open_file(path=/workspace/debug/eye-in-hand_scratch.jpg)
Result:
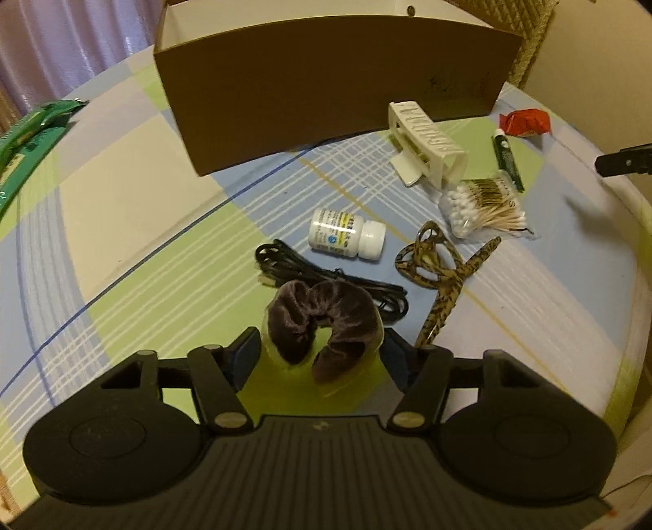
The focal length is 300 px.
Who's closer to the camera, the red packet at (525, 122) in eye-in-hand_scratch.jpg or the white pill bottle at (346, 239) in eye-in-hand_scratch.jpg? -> white pill bottle
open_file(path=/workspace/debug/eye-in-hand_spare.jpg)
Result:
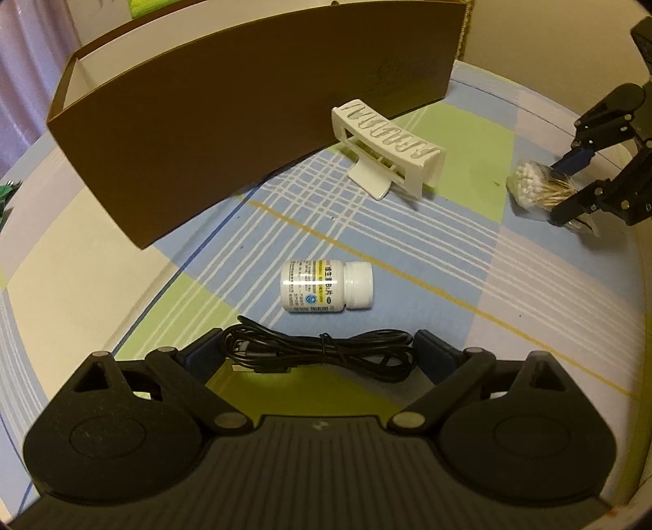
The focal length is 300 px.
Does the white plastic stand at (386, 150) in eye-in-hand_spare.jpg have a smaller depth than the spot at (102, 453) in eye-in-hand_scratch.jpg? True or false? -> false
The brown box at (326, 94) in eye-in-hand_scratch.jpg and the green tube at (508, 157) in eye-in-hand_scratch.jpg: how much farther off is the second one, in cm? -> 3.5
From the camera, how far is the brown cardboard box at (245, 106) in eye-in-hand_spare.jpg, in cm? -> 16.0
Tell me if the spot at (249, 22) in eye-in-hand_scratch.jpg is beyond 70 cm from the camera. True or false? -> false
